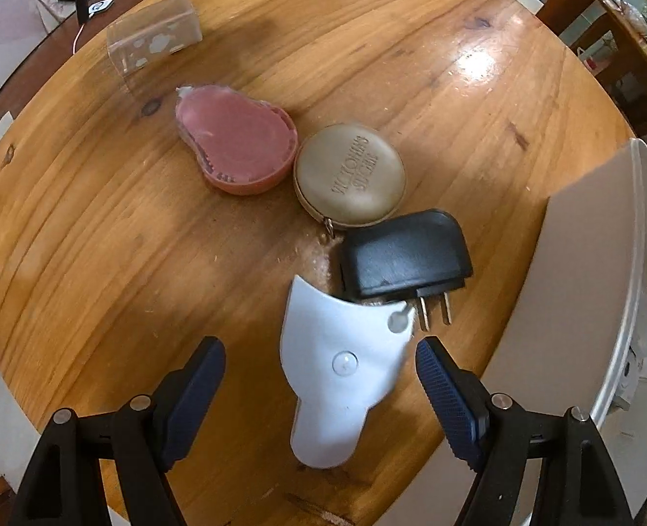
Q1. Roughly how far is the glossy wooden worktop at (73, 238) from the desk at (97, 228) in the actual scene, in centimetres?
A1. 2.0 centimetres

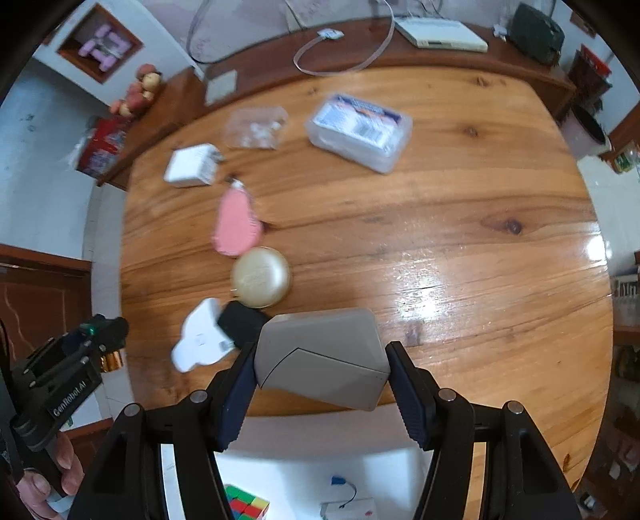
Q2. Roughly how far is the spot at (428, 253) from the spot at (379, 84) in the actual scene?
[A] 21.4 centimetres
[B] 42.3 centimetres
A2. A

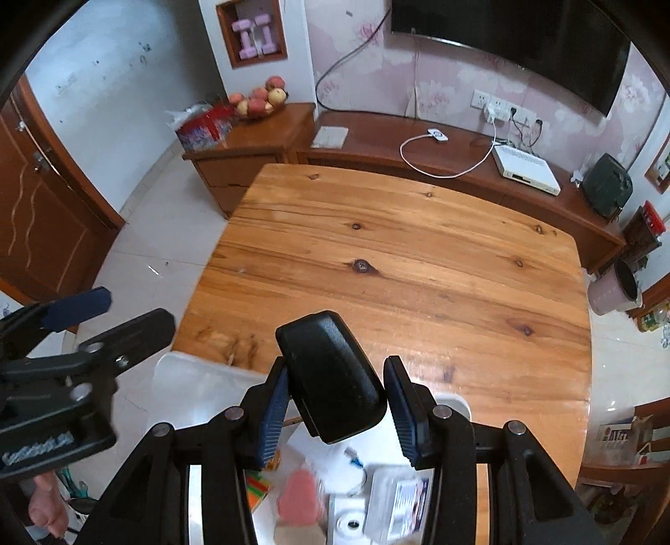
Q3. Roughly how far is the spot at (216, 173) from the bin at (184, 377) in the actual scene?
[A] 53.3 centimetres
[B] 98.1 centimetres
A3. B

